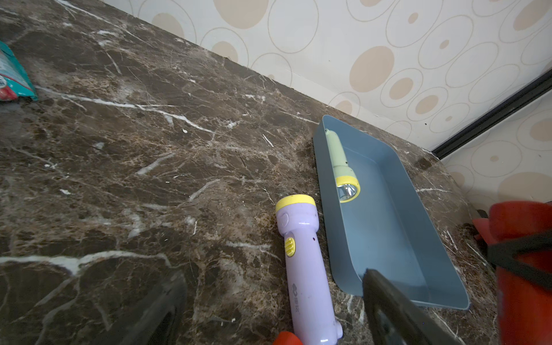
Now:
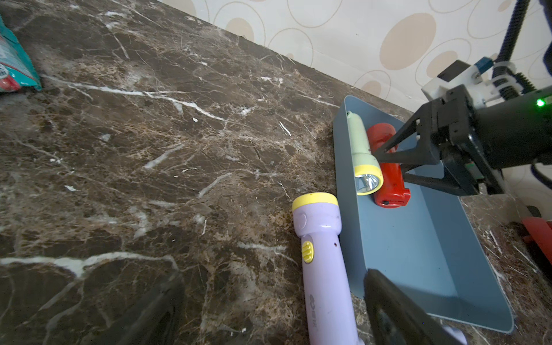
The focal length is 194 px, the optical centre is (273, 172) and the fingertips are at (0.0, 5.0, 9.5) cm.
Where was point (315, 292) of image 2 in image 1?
[297, 281]
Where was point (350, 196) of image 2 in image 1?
[334, 203]
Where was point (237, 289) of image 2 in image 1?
[226, 283]
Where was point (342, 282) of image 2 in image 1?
[320, 271]
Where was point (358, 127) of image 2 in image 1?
[336, 143]
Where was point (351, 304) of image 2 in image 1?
[328, 290]
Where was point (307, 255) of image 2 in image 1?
[289, 249]
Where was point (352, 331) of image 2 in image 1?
[329, 312]
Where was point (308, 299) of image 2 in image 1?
[291, 288]
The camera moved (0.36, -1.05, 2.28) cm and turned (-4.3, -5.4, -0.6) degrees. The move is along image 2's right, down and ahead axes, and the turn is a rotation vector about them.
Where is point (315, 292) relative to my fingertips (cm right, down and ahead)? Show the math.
Match in image 1: (297, 281)
Lens distortion: small
Corrected for the turn = (297, 281) rotated by (4.3, 5.4, 0.6) degrees = (314, 264)
Disparity in y = 264 - 292 = -28 px
Pixels from centre = 264 - 172 = 92 px
Depth = (focal length × move down - pixels from centre × move ahead) / disparity = (194 × (-1.05) - 92 × 2.28) / (-28) = (-203.7 - 209.76) / (-28) = -413.46 / (-28) = 14.8 cm
Right of the camera ≈ 3.2 cm
Down from the camera ≈ 8.6 cm
Offset = (right, down, depth) - fingertips = (3.2, 8.6, 14.8) - (0.0, 5.0, 9.5) = (3.2, 3.6, 5.3) cm
Between the fingers? no
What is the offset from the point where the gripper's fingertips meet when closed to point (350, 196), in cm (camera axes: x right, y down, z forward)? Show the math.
Match in image 1: (334, 203)
Lens distortion: small, but non-square pixels can throw off triangulation
Estimated depth ≈ 21.2 cm
Right of the camera = (x - centre x) × depth / focal length = (350 - 273) × 21.2 / 194 = 8.4 cm
Down from the camera = (y - centre y) × depth / focal length = (196 - 172) × 21.2 / 194 = 2.6 cm
Offset = (right, down, depth) - fingertips = (8.4, 2.6, 21.2) - (0.0, 5.0, 9.5) = (8.4, -2.4, 11.7) cm
Between the fingers? no
